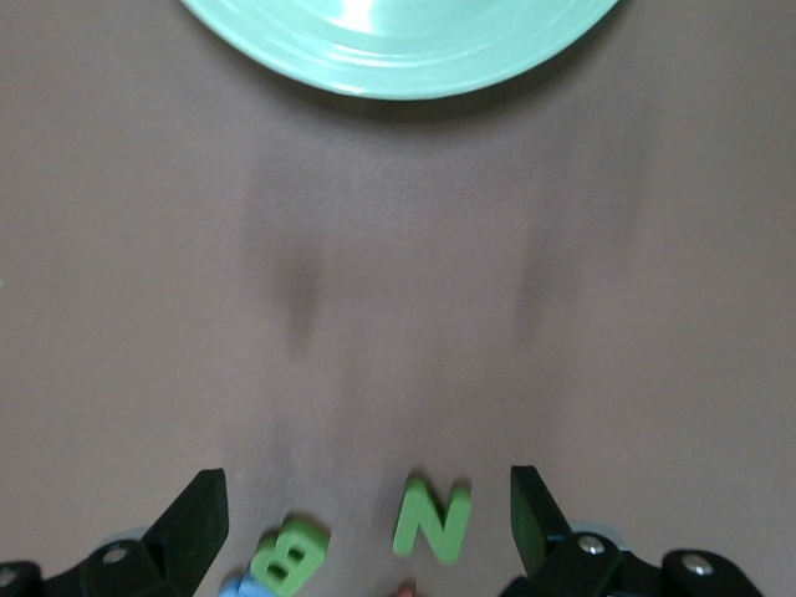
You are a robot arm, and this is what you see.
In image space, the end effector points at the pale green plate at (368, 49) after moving up.
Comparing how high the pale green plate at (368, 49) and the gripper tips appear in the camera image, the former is higher.
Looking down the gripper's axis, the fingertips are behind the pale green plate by 28 mm.
